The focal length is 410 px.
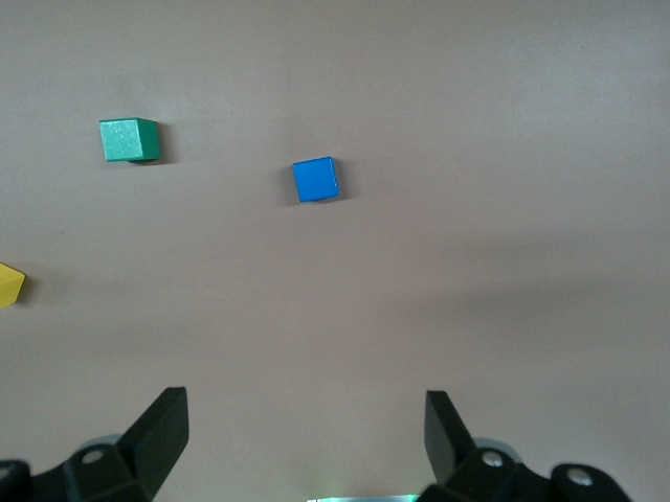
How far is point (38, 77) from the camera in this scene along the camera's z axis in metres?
0.526

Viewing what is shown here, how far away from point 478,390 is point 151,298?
51.4 cm

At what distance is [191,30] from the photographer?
20.21 inches

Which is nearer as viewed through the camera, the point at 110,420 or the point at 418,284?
the point at 418,284

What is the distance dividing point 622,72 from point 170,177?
616mm

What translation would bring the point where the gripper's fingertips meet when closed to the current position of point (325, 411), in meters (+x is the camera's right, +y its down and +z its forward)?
(-0.009, 0.189, 0.469)

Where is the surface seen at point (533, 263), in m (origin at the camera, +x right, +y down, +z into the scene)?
(0.281, 0.015, 0.579)

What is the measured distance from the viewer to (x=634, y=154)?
54.5 cm

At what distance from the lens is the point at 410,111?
1.754 ft

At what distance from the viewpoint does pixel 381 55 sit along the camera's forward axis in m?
0.520

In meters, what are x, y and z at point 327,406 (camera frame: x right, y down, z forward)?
(-0.016, 0.240, 0.630)

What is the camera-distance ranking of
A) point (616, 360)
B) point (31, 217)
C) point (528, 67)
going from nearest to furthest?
point (528, 67), point (31, 217), point (616, 360)

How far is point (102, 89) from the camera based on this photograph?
52.9 centimetres

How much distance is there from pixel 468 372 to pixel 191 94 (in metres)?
0.562

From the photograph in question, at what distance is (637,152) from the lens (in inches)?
21.45

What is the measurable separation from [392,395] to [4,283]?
0.572m

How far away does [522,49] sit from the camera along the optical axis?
518 mm

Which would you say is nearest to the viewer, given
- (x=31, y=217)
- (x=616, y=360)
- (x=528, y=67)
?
(x=528, y=67)

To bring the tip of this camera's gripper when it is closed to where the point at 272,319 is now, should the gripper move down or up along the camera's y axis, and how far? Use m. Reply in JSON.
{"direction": "down", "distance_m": 0.039}

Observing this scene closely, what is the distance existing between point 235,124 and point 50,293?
0.370m

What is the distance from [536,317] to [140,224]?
588 mm

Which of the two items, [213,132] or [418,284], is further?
[418,284]

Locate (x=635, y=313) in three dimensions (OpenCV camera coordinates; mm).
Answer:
(442, 90, 595)

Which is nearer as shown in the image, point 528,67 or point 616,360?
point 528,67

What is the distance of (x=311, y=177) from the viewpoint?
50.7 cm

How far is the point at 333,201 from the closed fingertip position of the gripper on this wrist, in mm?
418

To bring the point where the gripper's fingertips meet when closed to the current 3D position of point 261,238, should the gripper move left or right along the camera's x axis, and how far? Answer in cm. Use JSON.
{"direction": "left", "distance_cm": 9.7}
